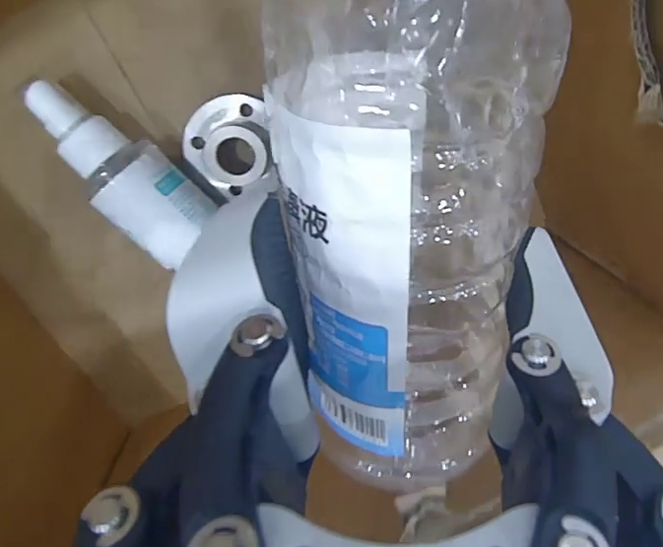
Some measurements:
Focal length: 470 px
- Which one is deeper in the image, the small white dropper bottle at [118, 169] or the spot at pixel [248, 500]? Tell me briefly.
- The small white dropper bottle at [118, 169], it's more distant.
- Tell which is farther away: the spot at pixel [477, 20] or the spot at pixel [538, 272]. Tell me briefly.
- The spot at pixel [538, 272] sits farther back.
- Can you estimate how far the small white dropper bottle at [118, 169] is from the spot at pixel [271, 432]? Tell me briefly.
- ~0.200 m
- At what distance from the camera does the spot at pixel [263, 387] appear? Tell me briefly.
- Around 0.091 m.
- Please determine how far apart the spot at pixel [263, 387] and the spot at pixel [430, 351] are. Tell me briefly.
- Straight line: 0.039 m.
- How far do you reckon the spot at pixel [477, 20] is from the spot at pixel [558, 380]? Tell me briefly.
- About 0.066 m.
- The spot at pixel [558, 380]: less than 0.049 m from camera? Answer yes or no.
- no
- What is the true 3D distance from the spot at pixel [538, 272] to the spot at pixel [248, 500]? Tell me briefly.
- Just about 0.077 m.
